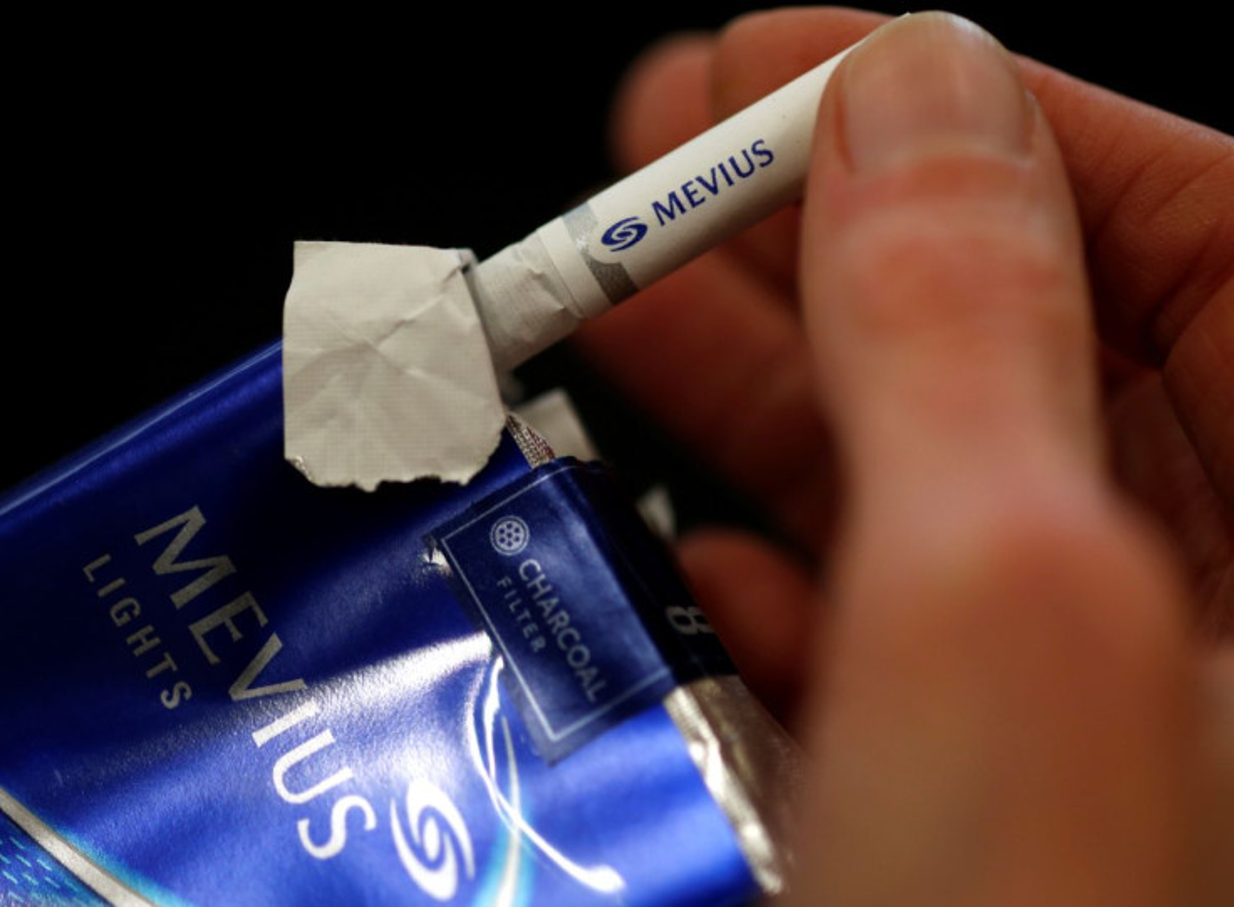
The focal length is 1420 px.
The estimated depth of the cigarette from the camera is 4.3 inches.
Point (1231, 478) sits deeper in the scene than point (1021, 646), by 1.4 inches.
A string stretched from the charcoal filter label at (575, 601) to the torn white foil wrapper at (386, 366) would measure 0.9 inches.
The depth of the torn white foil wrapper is 4.1 inches.
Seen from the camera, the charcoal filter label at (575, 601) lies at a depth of 3.9 inches.
